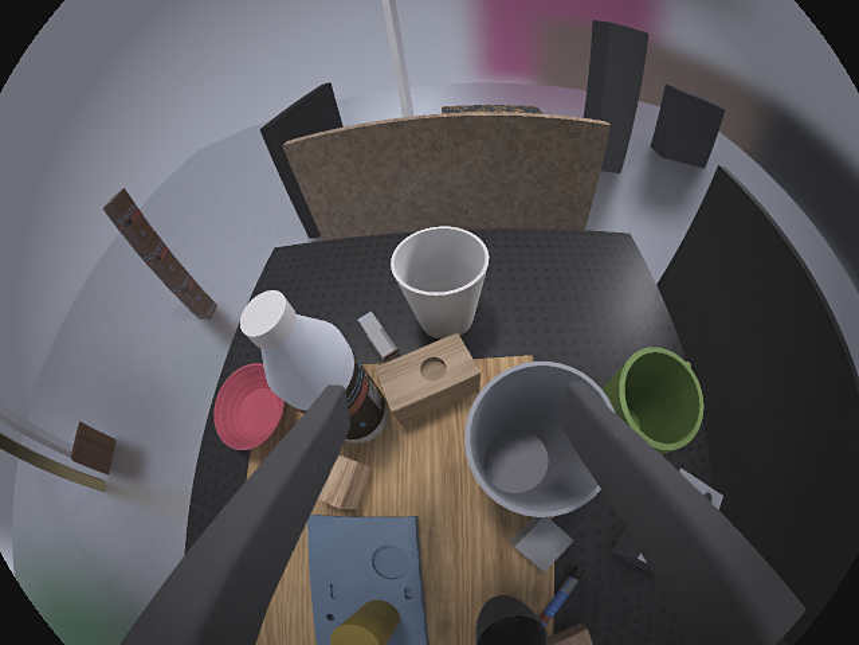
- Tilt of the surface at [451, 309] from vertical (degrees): 8
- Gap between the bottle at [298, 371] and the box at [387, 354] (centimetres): 2.1
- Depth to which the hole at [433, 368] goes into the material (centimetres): 0.9
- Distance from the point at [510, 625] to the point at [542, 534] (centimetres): 9.5
